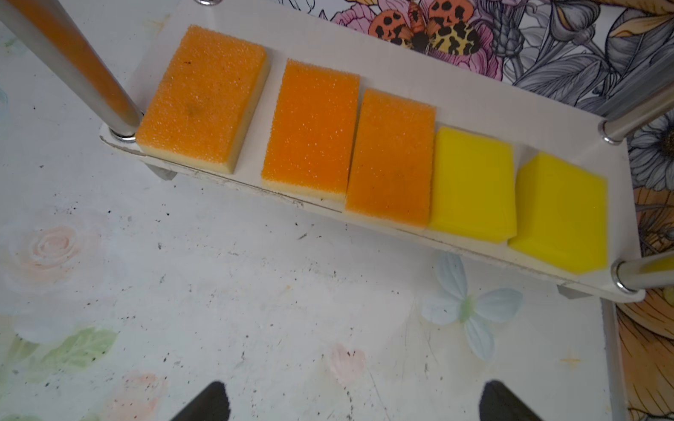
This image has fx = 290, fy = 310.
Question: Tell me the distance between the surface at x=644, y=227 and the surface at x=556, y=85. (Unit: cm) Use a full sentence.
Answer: A string stretched from the surface at x=644, y=227 to the surface at x=556, y=85 would measure 22.1cm.

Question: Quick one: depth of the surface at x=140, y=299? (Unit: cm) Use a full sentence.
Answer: From the viewpoint of this photo, the surface at x=140, y=299 is 26.7cm away.

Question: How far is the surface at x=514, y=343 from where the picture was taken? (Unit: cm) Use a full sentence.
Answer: The range from the camera to the surface at x=514, y=343 is 28.7cm.

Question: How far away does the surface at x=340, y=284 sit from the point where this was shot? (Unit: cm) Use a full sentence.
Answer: The depth of the surface at x=340, y=284 is 29.0cm.

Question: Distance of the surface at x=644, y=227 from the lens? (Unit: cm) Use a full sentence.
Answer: As far as I can tell, the surface at x=644, y=227 is 35.3cm from the camera.

